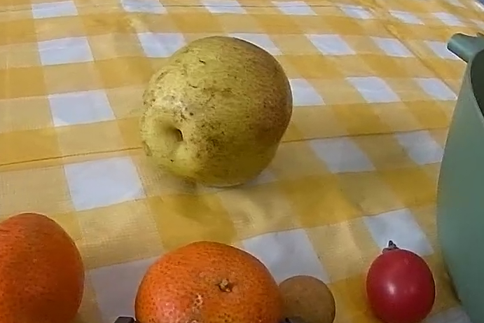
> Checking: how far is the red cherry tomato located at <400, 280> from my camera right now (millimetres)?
188 millimetres
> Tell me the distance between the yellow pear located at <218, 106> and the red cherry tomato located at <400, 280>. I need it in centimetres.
9.5 centimetres
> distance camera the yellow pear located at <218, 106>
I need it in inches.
7.5 inches
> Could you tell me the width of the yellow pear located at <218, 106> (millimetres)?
56 millimetres
